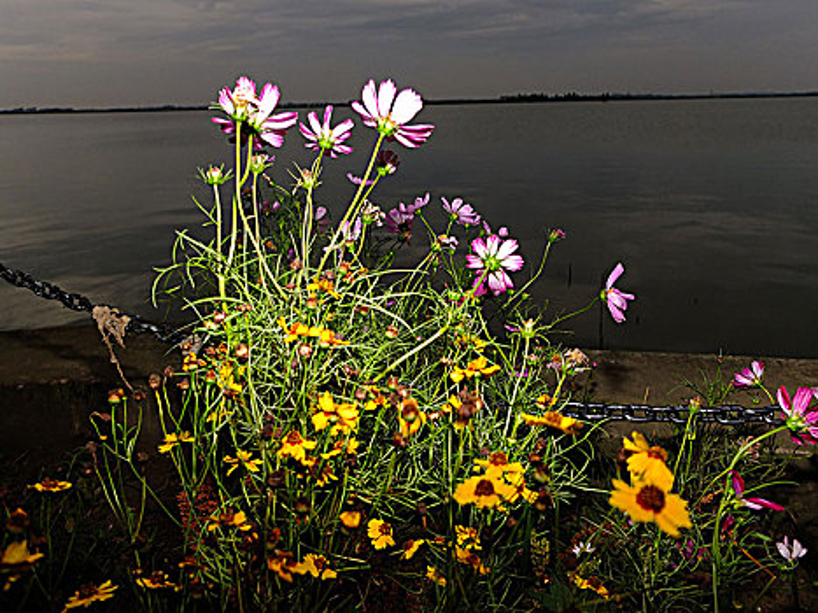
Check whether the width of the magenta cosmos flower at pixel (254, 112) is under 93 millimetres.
yes
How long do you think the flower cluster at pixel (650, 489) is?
Maybe 68 millimetres.
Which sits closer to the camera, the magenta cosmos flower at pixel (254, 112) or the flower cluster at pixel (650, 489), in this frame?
the flower cluster
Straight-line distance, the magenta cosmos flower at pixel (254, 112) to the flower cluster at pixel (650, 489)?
It's about 452 millimetres.
